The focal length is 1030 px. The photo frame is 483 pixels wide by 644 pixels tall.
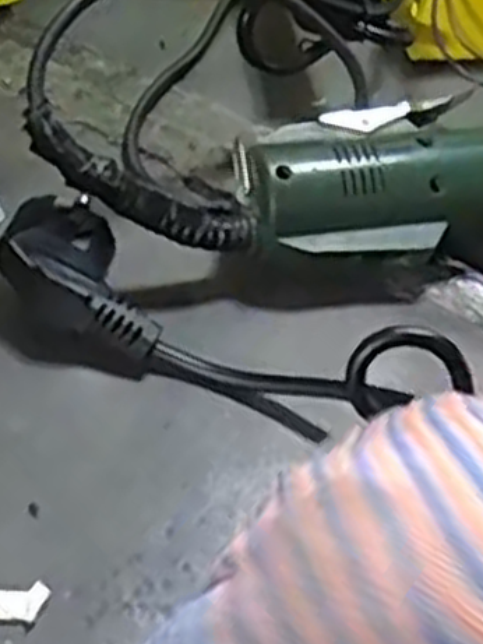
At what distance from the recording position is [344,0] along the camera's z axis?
15.16 inches

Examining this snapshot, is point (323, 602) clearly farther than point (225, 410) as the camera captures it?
No

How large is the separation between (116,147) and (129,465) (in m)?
0.14

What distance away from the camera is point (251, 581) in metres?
0.17

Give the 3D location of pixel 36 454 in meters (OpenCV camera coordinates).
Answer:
(-0.060, 0.039, 0.314)

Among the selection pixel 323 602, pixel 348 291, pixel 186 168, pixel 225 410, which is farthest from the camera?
pixel 186 168

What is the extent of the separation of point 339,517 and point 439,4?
1.024 feet

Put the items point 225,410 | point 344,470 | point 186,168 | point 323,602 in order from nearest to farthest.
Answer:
point 323,602
point 344,470
point 225,410
point 186,168

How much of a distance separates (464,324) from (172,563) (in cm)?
13.1

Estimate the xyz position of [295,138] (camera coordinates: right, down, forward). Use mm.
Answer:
(19, -64, 354)

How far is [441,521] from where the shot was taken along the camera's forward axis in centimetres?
15.9

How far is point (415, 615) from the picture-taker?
6.04 inches

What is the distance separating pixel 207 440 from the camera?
32.0cm

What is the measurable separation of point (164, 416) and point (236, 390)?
0.02 meters

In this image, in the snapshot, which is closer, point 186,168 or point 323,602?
point 323,602

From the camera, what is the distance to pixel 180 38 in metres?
0.45

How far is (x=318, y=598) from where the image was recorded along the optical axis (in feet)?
0.52

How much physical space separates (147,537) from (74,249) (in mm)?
92

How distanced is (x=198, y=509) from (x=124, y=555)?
0.97 inches

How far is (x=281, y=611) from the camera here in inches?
6.28

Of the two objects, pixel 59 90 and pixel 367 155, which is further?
pixel 59 90

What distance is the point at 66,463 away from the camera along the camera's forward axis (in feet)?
1.03

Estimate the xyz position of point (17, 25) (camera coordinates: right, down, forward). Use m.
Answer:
(-0.100, -0.132, 0.449)
